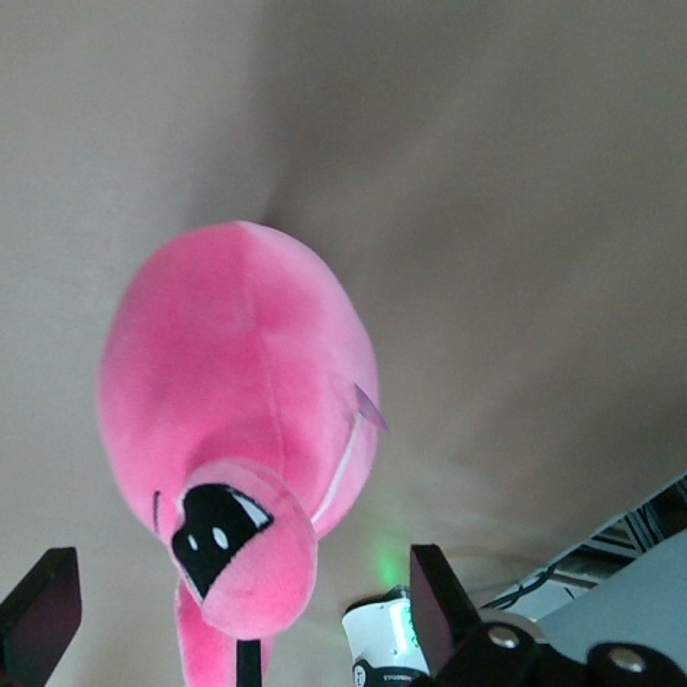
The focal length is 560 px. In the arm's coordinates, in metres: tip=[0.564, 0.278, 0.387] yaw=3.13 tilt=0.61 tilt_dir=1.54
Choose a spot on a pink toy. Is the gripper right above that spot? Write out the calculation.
Pink toy: pixel (238, 380)
Spot straight below the gripper: (255, 350)
Offset right in the image ≈ -0.007 m
Offset up in the image ≈ -0.008 m
Image right, in the arm's axes = (cos(yaw), sin(yaw)) = (cos(3.13), sin(3.13)) = (-1.000, 0.012)
Image up, in the arm's axes = (-sin(yaw), cos(yaw)) = (-0.012, -1.000)
Move = offset right × image right + offset up × image up = -0.007 × (-1.000, 0.012) + (-0.008) × (-0.012, -1.000) = (0.007, 0.008) m
New position = tip + move = (0.564, 0.278) + (0.007, 0.008) = (0.571, 0.286) m
Distance to move = √(0.007² + 0.008²) = 0.011 m
Lined up (within 0.02 m)? 0.011 < 0.02, so yes
